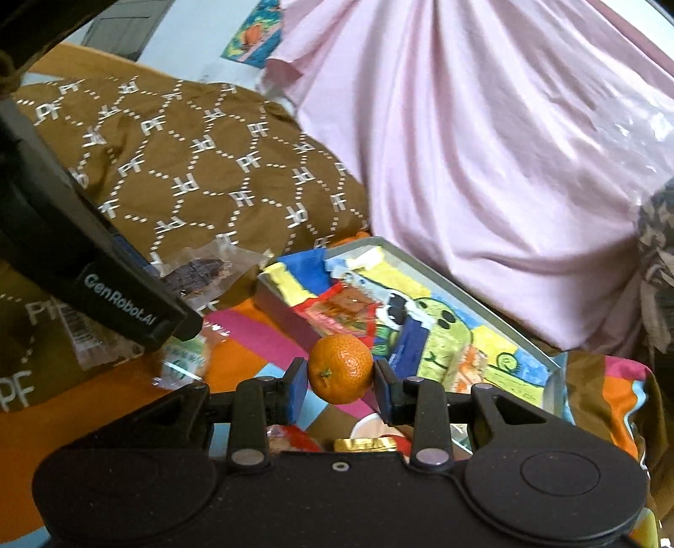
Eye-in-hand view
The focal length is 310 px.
1. Give me the range from the camera to the spot at (516, 96). Use centimetres. Just the number.
43.6
2. How far do you reckon the spot at (359, 46) is from the spot at (516, 96) in centimetres? Just the number.
31.9
3. How far away from the viewer does the spot at (468, 47) sit in centimetres? Just the number.
44.3
4. Which is the more distant of the spot at (206, 124) and the spot at (359, 46)?
spot at (359, 46)
5. Is the spot at (583, 371) located more distant from the camera compared to the spot at (282, 134)?
No
6. Taking 100 cm as the threshold, is the spot at (306, 111) beyond it from the camera?
No
